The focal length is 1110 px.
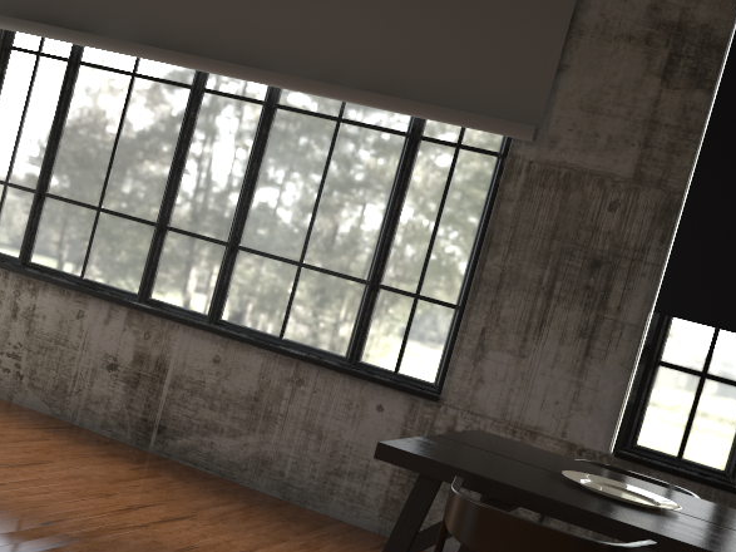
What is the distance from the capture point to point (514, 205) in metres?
7.22

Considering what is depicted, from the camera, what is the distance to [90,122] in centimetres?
853

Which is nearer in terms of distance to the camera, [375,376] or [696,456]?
[696,456]

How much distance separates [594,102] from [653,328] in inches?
57.8

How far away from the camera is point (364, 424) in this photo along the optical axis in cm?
742

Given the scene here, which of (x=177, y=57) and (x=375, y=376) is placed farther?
(x=177, y=57)

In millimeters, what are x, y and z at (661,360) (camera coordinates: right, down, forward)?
(1823, 528, 6900)

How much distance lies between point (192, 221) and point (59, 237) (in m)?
1.15

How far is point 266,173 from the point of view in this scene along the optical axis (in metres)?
7.97

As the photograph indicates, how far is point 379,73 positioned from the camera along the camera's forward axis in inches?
299

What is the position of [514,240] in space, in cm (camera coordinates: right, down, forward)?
(94, -23, 719)

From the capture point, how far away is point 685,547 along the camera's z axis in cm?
396

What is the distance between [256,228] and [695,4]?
325cm

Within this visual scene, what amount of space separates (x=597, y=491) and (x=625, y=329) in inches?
94.3

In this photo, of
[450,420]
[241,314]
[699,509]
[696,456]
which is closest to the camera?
[699,509]

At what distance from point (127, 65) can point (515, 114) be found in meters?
3.07

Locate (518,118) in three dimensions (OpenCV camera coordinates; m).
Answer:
(0.96, -1.00, 7.21)

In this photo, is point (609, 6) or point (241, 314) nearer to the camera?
point (609, 6)

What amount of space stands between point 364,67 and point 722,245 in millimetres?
2637

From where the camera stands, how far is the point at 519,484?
14.0 ft

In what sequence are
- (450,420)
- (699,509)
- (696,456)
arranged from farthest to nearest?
(450,420)
(696,456)
(699,509)

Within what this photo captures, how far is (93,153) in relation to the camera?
849cm

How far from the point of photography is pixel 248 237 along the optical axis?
26.2 feet
